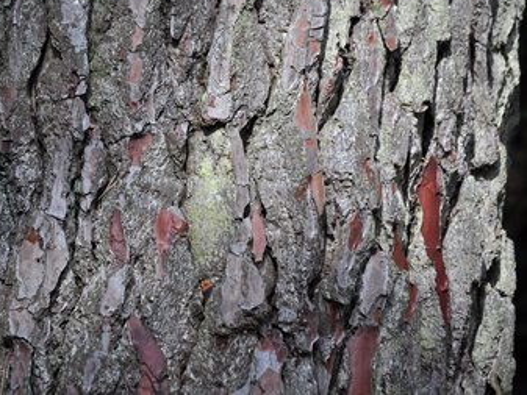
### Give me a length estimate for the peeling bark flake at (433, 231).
That's around 0.4ft.

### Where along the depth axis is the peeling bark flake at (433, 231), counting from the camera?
4.3ft, roughly.

